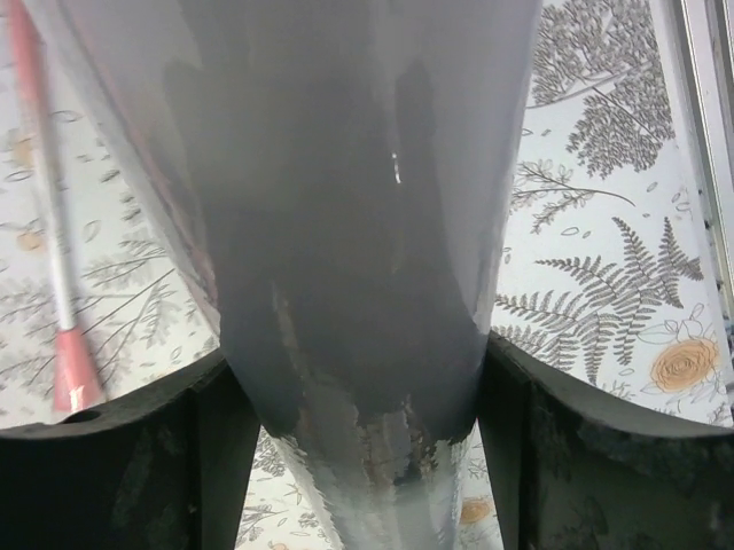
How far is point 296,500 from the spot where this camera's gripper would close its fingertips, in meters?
0.209

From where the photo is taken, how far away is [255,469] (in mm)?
288

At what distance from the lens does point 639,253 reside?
0.237 meters

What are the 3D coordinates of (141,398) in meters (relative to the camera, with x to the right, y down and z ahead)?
(-0.045, 0.023, 0.087)

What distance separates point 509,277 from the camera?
23.8 cm

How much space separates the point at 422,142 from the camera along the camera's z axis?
0.165 feet

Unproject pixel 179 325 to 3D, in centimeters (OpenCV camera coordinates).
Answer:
(-10.1, 2.4, 23.5)

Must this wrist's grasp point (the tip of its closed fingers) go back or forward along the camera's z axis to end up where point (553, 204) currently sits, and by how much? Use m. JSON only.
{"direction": "forward", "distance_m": 0.071}

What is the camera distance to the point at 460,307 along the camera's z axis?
73 mm

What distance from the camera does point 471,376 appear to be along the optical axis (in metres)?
0.097

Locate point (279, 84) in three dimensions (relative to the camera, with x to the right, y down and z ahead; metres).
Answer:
(-0.009, -0.019, 0.044)

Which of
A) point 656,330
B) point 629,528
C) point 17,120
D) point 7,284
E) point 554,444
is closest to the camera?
point 629,528

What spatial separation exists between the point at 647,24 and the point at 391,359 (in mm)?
200

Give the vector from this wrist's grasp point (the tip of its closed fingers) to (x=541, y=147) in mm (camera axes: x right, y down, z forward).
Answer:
(81, -81, 58)

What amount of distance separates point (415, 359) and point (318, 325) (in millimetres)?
19

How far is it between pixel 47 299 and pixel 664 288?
32.7 cm

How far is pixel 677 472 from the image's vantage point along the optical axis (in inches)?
1.94

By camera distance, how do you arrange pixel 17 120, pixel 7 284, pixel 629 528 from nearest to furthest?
1. pixel 629 528
2. pixel 17 120
3. pixel 7 284

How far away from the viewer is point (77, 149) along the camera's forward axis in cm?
19.1

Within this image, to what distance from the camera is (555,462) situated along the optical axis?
0.269ft

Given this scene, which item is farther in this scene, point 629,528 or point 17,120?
point 17,120

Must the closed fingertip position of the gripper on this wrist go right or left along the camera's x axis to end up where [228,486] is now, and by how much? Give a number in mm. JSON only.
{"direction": "left", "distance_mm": 34}

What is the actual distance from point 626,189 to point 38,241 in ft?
0.930

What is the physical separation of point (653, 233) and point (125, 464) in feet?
0.829

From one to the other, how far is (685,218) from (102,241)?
0.290 meters

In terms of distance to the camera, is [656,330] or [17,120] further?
[656,330]

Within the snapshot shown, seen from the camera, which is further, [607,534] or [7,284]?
[7,284]
